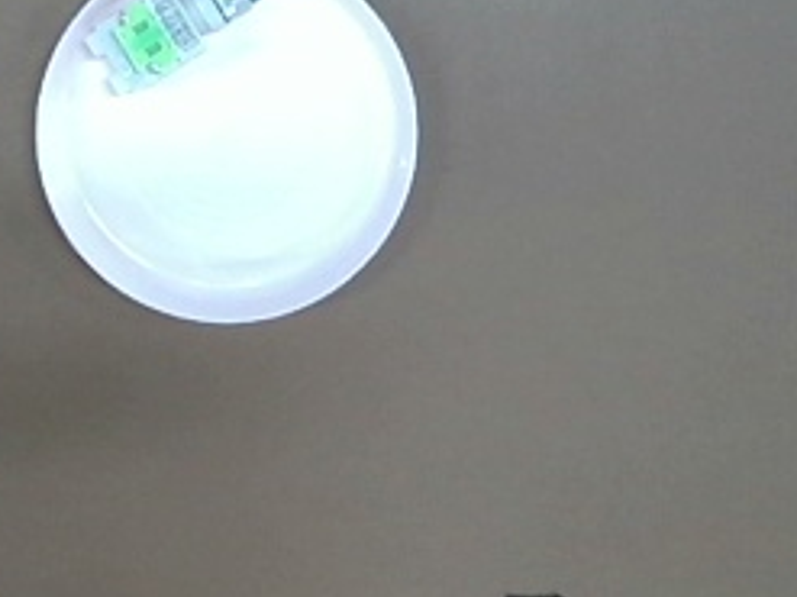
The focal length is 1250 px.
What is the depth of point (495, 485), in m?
0.64
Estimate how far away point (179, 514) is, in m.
0.64
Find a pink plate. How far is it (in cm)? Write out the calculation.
Pixel: (230, 182)
Opposite edges: (33, 133), (417, 133)
Size in the image = 417 − 33 = 384 px
Real size ≈ 18.6 cm
Depth = focal length × real size ÷ size in the image = 1250 × 18.6 ÷ 384 = 60.5 cm
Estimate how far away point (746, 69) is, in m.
0.61
